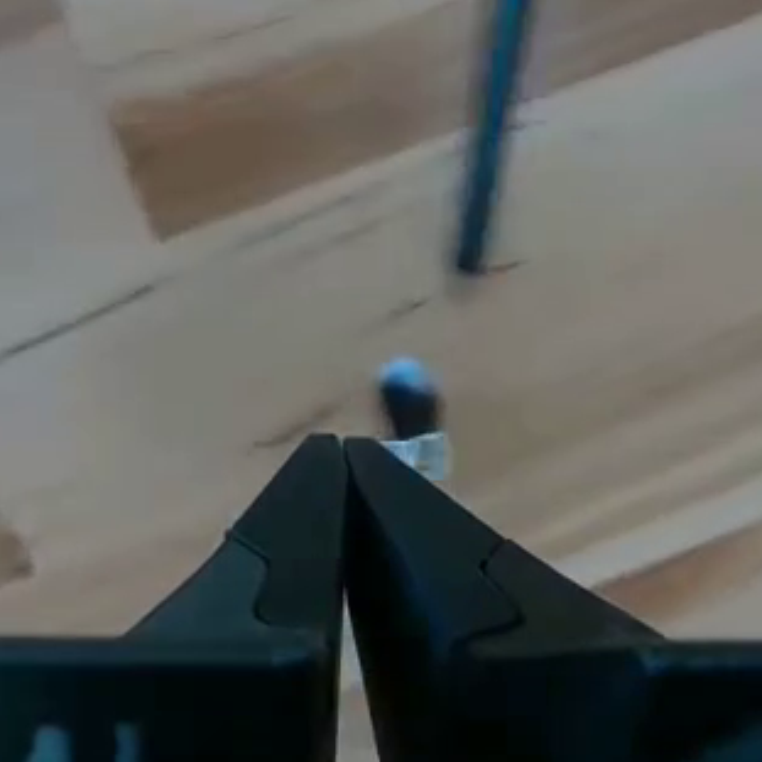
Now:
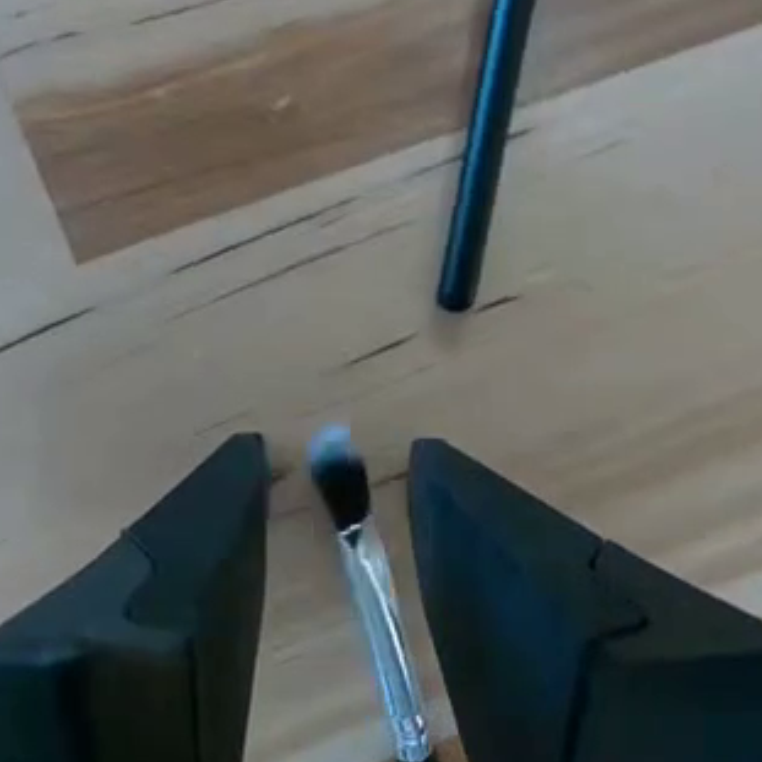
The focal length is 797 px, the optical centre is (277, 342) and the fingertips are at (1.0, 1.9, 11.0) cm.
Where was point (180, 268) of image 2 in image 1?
[244, 243]
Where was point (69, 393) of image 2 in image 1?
[152, 348]
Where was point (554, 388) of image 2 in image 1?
[551, 337]
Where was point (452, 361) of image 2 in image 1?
[466, 317]
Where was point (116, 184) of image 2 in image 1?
[190, 175]
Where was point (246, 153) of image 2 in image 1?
[295, 147]
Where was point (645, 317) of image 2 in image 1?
[622, 278]
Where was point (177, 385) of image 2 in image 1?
[241, 340]
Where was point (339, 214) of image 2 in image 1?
[372, 195]
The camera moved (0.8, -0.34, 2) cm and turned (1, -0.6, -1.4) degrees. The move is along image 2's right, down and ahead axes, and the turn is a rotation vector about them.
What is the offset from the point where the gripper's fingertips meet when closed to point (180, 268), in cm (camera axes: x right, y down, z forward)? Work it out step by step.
In image 1: (244, 243)
Lens distortion: small
Without the rotation = (244, 243) rotated by (-1, 0.6, 1.4) degrees = (255, 256)
Shift in x = 255 - 180 = 75 px
Pixels from centre = 255 - 277 = -22 px
Depth = (focal length * move right - pixels from centre * move ahead) / shift = (797 * 0.8 - (-22) * 2) / 75 = (637.6 - (-44)) / 75 = 681.6 / 75 = 9.1 cm
Right of the camera = (x - centre x) * depth / focal length = (180 - 277) * 9.1 / 797 = -1.1 cm
Down from the camera = (y - centre y) * depth / focal length = (268 - 342) * 9.1 / 797 = -0.8 cm
Offset = (right, down, depth) - fingertips = (-1.1, -0.8, 9.1) - (1.0, 1.9, 11.0) = (-2.1, -2.7, -1.9) cm
Would closing now pinch that exact spot? no
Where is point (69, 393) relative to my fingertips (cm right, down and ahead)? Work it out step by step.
In image 1: (152, 348)
Lens distortion: small
Without the rotation = (152, 348) rotated by (-1, 0.6, 1.4) degrees = (160, 359)
Shift in x = 160 - 69 = 91 px
Pixels from centre = 160 - 277 = -117 px
Depth = (focal length * move right - pixels from centre * move ahead) / shift = (797 * 0.8 - (-117) * 2) / 91 = (637.6 - (-234)) / 91 = 871.6 / 91 = 9.6 cm
Right of the camera = (x - centre x) * depth / focal length = (69 - 277) * 9.6 / 797 = -2.5 cm
Down from the camera = (y - centre y) * depth / focal length = (393 - 342) * 9.6 / 797 = 0.6 cm
Offset = (right, down, depth) - fingertips = (-2.5, 0.6, 9.6) - (1.0, 1.9, 11.0) = (-3.5, -1.3, -1.4) cm
Would closing now pinch that exact spot? maybe
